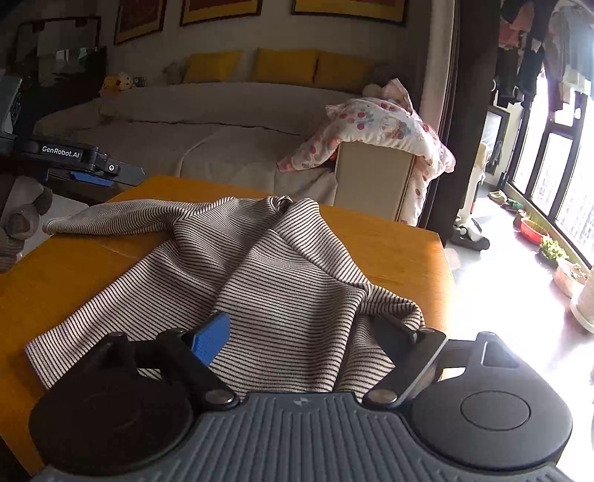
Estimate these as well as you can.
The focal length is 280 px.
what is distance of the spot at pixel (240,99) to the camera
[m]

1.45 m

the camera and the spot at pixel (522,223) more than 1 m apart?

Yes

Which has the lower depth value, the spot at pixel (361,112) or the spot at pixel (133,52)?

The spot at pixel (361,112)

From the camera's point of view, is the spot at pixel (93,81) or the spot at pixel (285,385) farther away?

The spot at pixel (93,81)

At what distance from the camera does the spot at pixel (296,311) appear? [m]

0.24 m

How much is the distance from the spot at pixel (361,112) to the spot at pixel (522,223)? [m]

2.26 m

Tell me how far it is between the spot at pixel (93,81) and the spot at pixel (240,99). [m]

1.73 m

